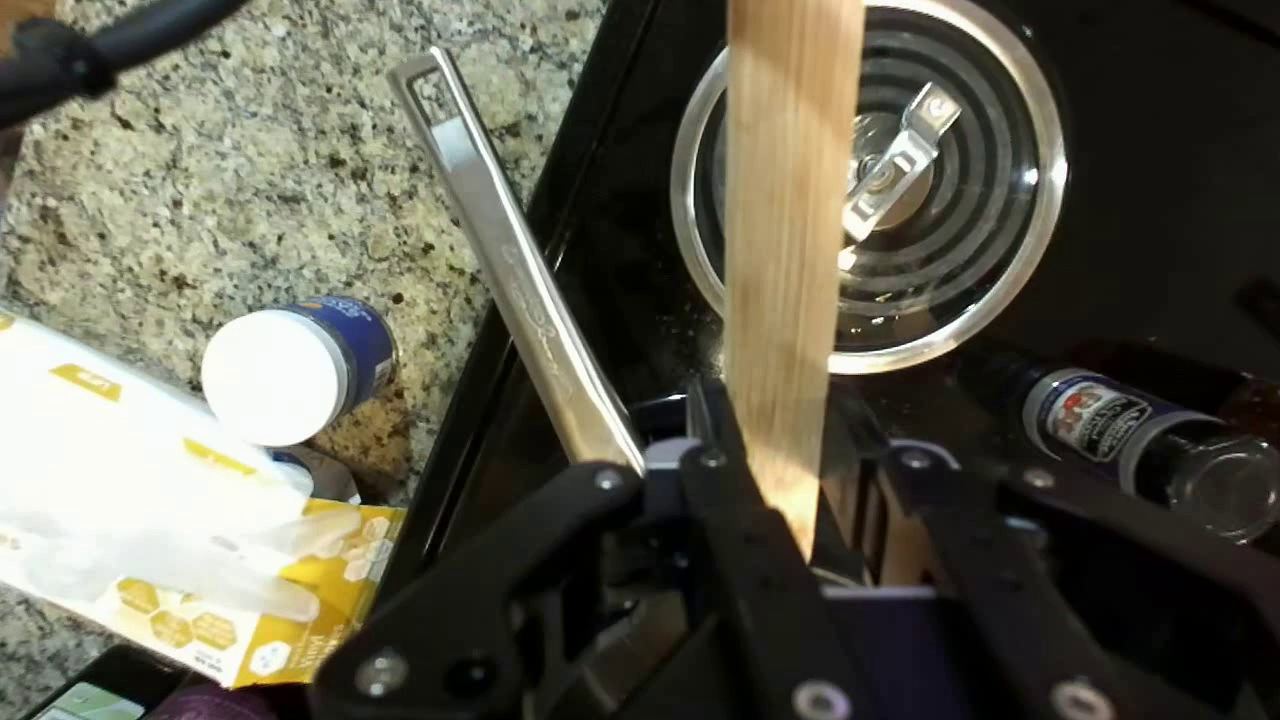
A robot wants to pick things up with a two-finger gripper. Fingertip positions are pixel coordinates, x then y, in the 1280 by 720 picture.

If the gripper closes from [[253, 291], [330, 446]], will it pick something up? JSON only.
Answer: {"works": true}

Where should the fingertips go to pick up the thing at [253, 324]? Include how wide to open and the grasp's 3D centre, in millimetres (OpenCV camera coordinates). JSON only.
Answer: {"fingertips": [[257, 291], [340, 440]], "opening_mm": 87, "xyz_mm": [-179, 3, 381]}

